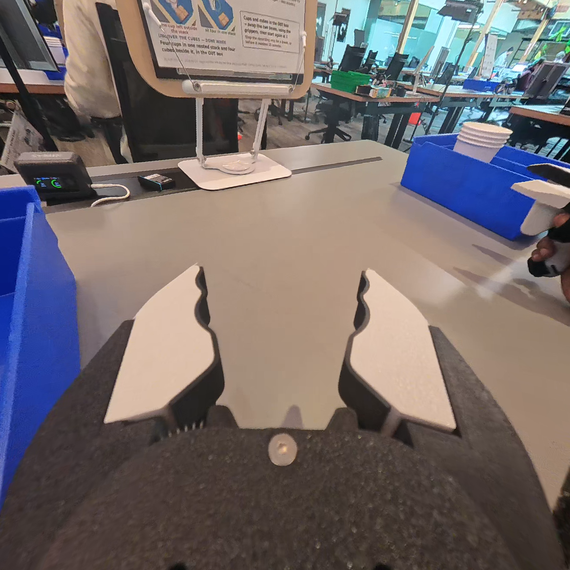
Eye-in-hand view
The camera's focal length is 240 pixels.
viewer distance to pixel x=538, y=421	0.213 m
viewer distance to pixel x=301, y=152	0.695 m
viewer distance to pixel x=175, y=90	0.373 m
